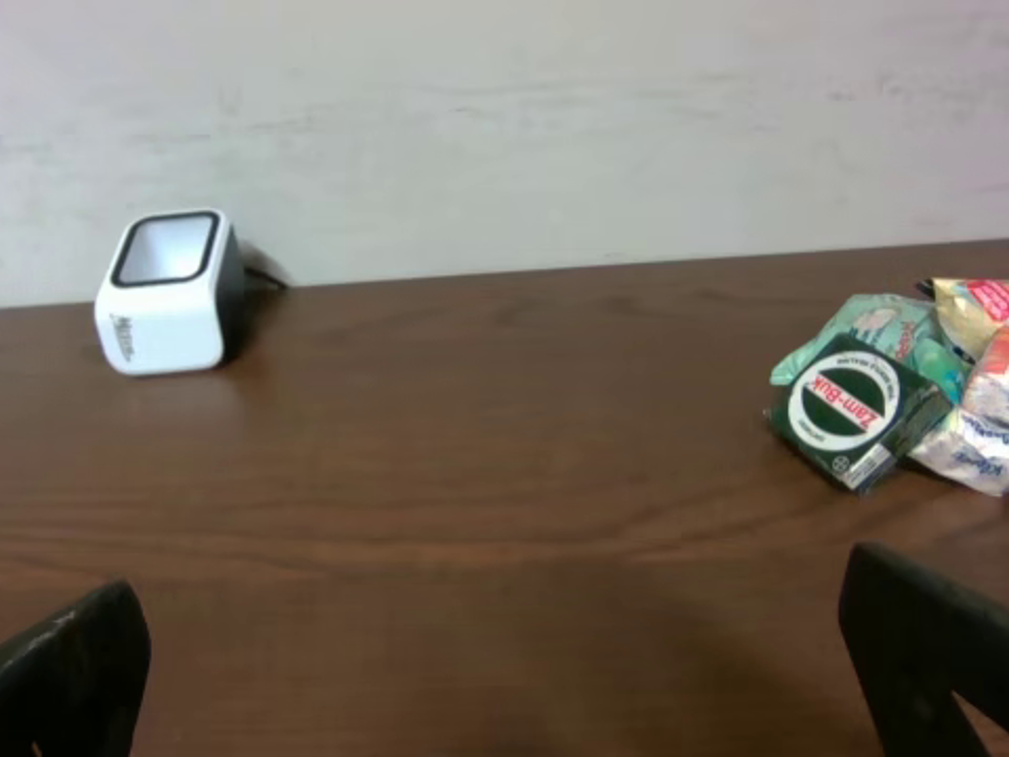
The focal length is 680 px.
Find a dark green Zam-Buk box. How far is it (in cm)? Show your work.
Pixel: (860, 408)
Edge pixels: (809, 365), (906, 453)
Apparent size = √((906 − 809)² + (453 − 365)²) = 131 px
Real size ≈ 6.3 cm
Distance from the camera = focal length × real size / apparent size = 680 × 6.3 / 131 = 32.7 cm
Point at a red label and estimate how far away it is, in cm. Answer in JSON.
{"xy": [999, 303], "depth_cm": 36.7}
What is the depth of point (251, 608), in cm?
31.0
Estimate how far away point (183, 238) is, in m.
0.522
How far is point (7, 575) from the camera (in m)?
0.339
